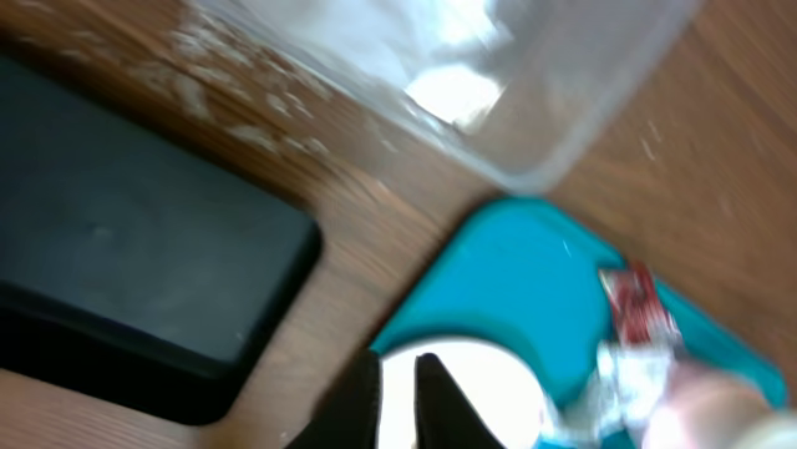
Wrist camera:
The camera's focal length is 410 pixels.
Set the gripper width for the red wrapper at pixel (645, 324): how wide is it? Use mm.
37 mm

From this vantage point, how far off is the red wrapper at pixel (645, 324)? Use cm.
33.3 cm

